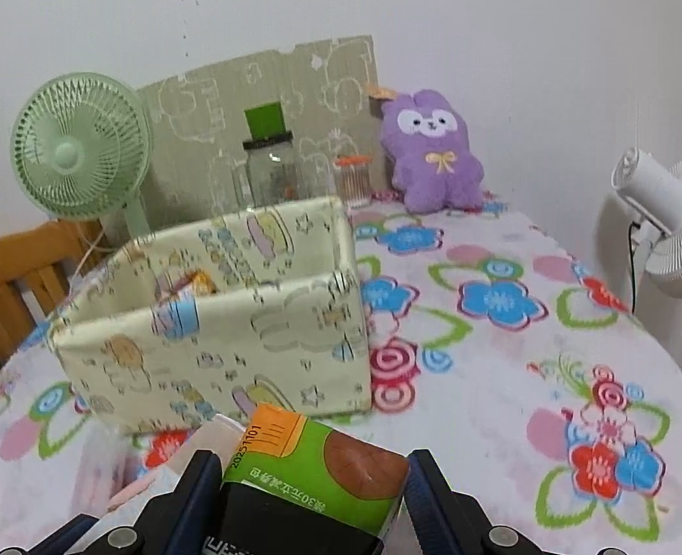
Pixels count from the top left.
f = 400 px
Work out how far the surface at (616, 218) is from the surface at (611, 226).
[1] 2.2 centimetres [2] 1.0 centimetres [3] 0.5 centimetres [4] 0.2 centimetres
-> [1] 2.2 centimetres
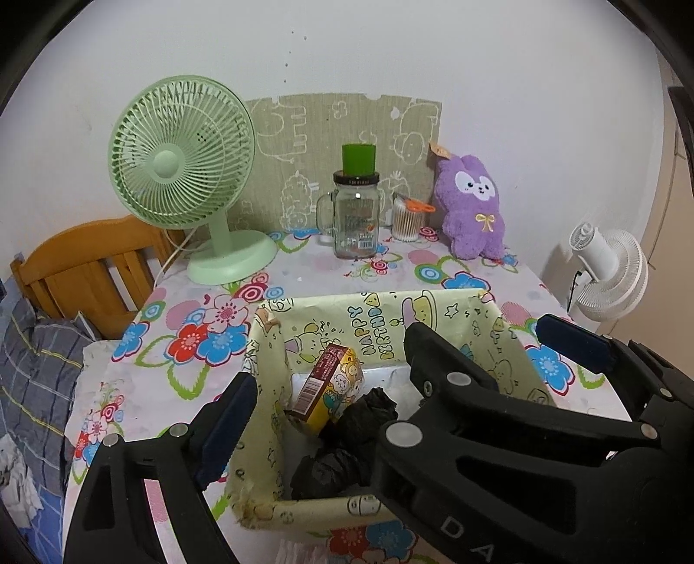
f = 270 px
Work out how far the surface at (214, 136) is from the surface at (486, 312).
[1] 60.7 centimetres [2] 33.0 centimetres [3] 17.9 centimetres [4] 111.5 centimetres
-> [2] 33.0 centimetres
